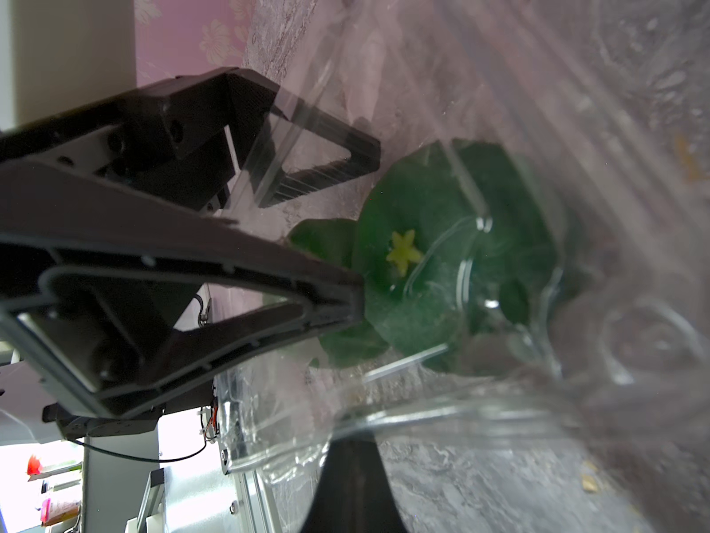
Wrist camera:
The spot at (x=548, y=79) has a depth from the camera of 11.0 cm.
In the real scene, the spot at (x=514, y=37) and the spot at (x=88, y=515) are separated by 183.3 cm, point to point.
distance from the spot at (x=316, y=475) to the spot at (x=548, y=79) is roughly 14.1 cm
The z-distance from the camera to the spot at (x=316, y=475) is 7.1 cm.
